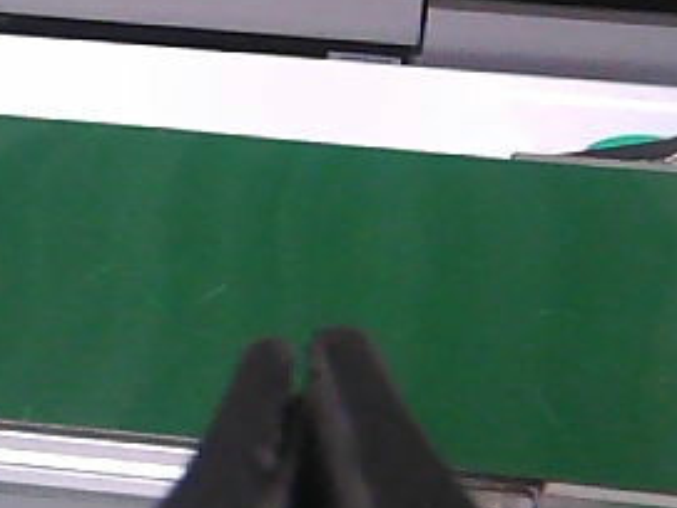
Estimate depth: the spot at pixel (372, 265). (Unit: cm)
40.4cm
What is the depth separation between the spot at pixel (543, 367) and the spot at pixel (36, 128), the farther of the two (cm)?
7.9cm
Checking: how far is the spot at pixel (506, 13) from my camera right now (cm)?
62.4cm
